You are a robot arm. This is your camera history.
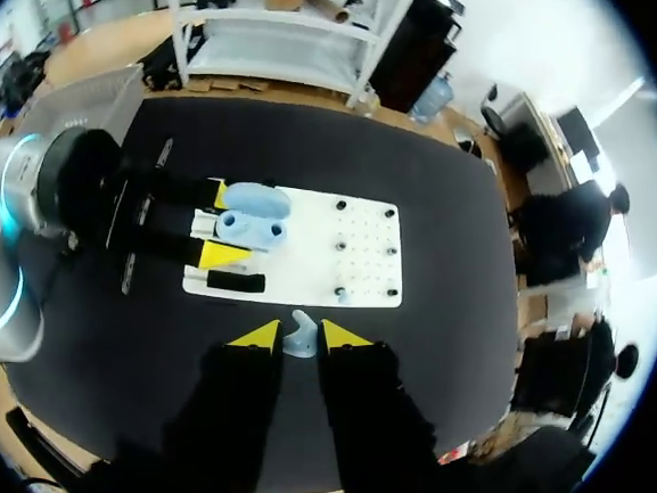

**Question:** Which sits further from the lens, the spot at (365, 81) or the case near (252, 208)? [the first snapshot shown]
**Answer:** The spot at (365, 81).

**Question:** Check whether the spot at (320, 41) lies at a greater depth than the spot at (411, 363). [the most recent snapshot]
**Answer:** Yep.

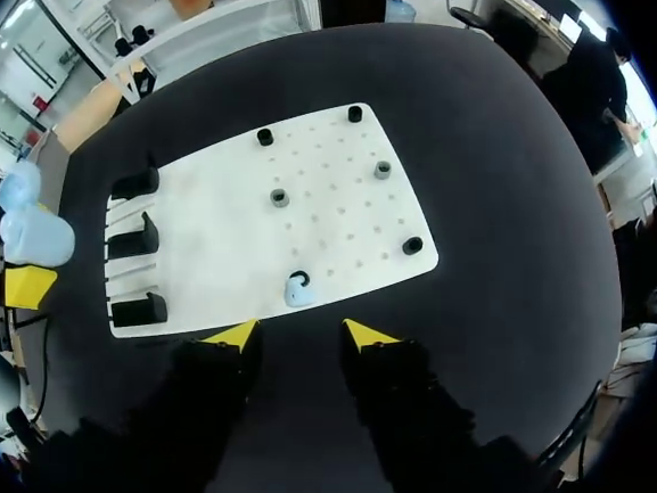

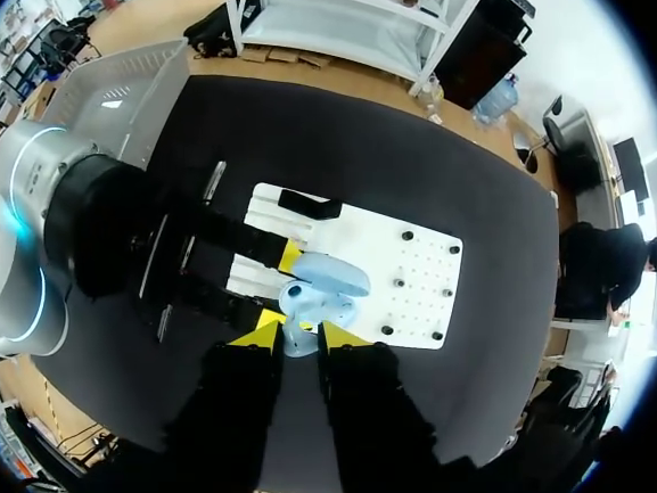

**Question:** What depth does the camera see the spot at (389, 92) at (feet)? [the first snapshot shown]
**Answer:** 4.5 feet.

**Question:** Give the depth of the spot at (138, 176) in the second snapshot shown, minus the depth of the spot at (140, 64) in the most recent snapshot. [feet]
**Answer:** -0.2 feet.

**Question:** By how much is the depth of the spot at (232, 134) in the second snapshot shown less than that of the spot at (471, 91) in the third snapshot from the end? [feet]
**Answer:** 4.4 feet.

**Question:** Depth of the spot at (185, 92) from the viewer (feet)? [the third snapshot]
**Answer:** 0.9 feet.

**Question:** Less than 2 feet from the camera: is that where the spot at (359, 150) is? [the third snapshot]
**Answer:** Yep.

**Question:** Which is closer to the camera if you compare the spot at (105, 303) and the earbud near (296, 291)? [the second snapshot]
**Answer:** The earbud near (296, 291).

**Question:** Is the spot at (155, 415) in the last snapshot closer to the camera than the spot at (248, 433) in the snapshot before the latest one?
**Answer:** Nope.

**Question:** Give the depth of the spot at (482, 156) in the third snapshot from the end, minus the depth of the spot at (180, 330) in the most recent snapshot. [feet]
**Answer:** 4.9 feet.

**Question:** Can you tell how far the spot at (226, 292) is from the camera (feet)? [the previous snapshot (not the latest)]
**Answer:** 0.5 feet.

